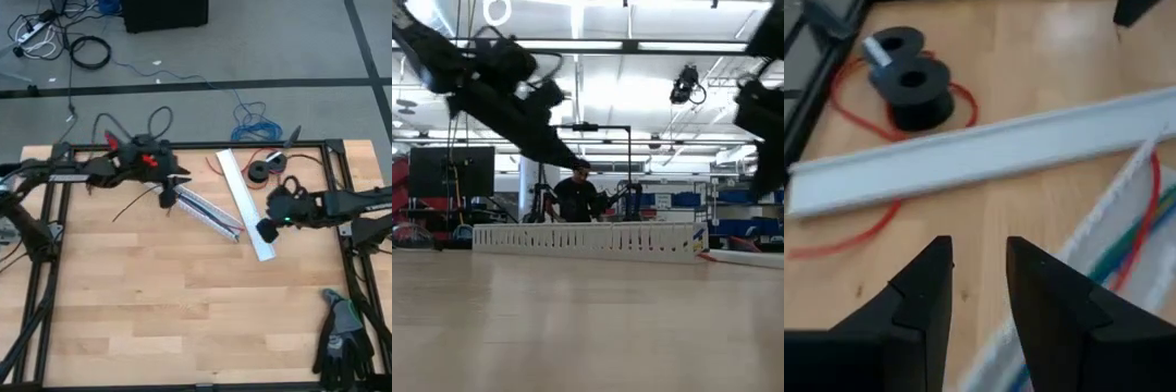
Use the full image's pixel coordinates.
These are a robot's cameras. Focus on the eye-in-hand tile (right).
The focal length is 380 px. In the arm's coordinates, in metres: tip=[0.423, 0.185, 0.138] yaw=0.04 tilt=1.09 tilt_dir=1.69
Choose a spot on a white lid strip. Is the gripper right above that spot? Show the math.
White lid strip: pixel (1016, 149)
Going straight down, the gripper lands at: (1004, 372)
Gap right in the picture ≈ 0.027 m
Gap up in the picture ≈ 0.170 m
Picture right, in the arm's axes = (cos(yaw), sin(yaw)) = (cos(0.04), sin(0.04)) = (0.999, 0.040)
Picture up, in the arm's axes = (-sin(yaw), cos(yaw)) = (-0.040, 0.999)
Move = gap right * picture right + gap up * picture up = 0.027 * (0.999, 0.040) + 0.170 * (-0.040, 0.999) = (0.020, 0.171) m
New position = tip + move = (0.423, 0.185) + (0.020, 0.171) = (0.443, 0.356) m
Distance to move = sqrt(0.020^2 + 0.171^2) = 0.172 m
Lined up (within 0.02 m)? 0.172 >= 0.02, so no
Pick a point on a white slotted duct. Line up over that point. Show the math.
White slotted duct: pixel (1120, 226)
Going straight down, the gripper lands at: (1004, 372)
Gap right in the picture ≈ 0.088 m
Gap up in the picture ≈ 0.093 m
Picture right, in the arm's axes = (cos(yaw), sin(yaw)) = (cos(0.04), sin(0.04)) = (0.999, 0.040)
Picture up, in the arm's axes = (-sin(yaw), cos(yaw)) = (-0.040, 0.999)
Move = gap right * picture right + gap up * picture up = 0.088 * (0.999, 0.040) + 0.093 * (-0.040, 0.999) = (0.084, 0.096) m
New position = tip + move = (0.423, 0.185) + (0.084, 0.096) = (0.507, 0.281) m
Distance to move = sqrt(0.084^2 + 0.096^2) = 0.128 m
Already lined up (within 0.02 m)? 0.128 >= 0.02, so no
